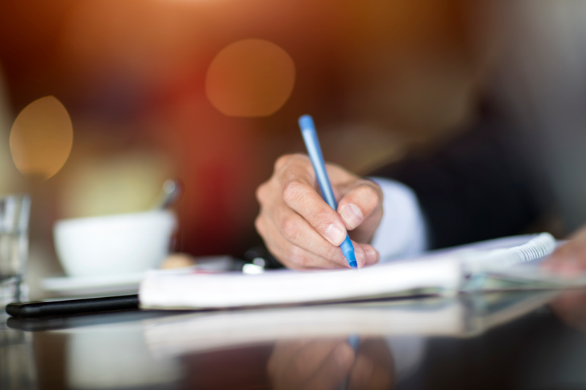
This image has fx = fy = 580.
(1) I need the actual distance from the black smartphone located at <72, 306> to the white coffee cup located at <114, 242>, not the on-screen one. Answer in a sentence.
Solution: The estimated distance from the white coffee cup located at <114, 242> to the black smartphone located at <72, 306> is 20.3 cm.
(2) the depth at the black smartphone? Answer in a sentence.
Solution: Seen from the camera, the black smartphone lies at a depth of 39.8 cm.
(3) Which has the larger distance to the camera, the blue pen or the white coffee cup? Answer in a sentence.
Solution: Checking the blue pen against the white coffee cup, the farther from the camera turns out to be the white coffee cup.
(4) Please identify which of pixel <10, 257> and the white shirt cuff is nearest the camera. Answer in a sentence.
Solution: Of the white shirt cuff and pixel <10, 257>, the one nearer the lens is pixel <10, 257>.
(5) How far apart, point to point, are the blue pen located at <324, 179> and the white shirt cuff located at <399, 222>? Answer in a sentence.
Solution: The 3D distance between the blue pen located at <324, 179> and the white shirt cuff located at <399, 222> comes to 19.2 cm.
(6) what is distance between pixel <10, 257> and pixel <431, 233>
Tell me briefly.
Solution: Pixel <10, 257> and pixel <431, 233> are 42.8 cm apart.
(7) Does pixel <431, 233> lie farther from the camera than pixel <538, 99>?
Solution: No.
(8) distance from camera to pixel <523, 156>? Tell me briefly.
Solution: Along the camera's viewing axis, pixel <523, 156> is 76.9 cm out.
